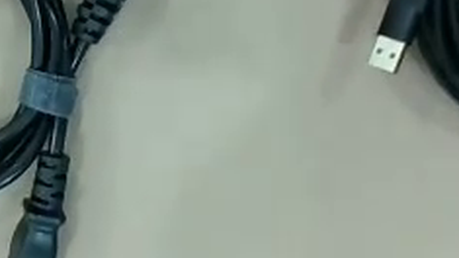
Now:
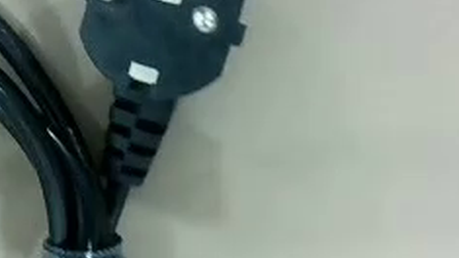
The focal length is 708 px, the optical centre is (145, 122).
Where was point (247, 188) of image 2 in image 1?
[165, 64]
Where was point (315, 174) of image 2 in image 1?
[213, 63]
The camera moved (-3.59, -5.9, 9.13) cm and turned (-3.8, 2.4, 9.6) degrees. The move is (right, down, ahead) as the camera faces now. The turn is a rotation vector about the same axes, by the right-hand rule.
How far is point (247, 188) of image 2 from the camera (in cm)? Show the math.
Match in image 1: (165, 64)
Lens distortion: small
Corrected for the turn = (165, 64) rotated by (3.8, -2.4, -9.6) degrees = (122, 17)
Shift in y = 17 - 188 = -171 px
Pixels from centre = 17 - 122 = -105 px
Depth = (focal length × move down - pixels from centre × move ahead) / shift = (708 × (-5.9) - (-105) × 9.13) / (-171) = (-4177.2 - (-958.65)) / (-171) = -3218.55 / (-171) = 18.8 cm
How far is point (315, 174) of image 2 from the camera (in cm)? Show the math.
Match in image 1: (213, 63)
Lens distortion: small
Corrected for the turn = (213, 63) rotated by (3.8, -2.4, -9.6) degrees = (169, 8)
Shift in y = 8 - 174 = -166 px
Pixels from centre = 8 - 122 = -114 px
Depth = (focal length × move down - pixels from centre × move ahead) / shift = (708 × (-5.9) - (-114) × 9.13) / (-166) = (-4177.2 - (-1040.82)) / (-166) = -3136.38 / (-166) = 18.9 cm
